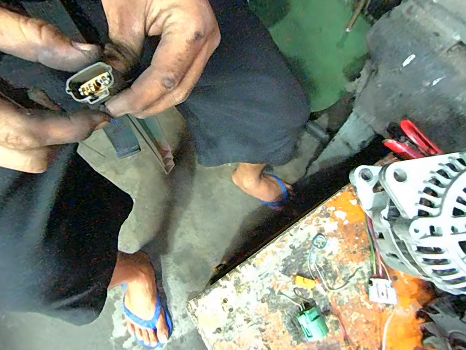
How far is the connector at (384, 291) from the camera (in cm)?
30.2
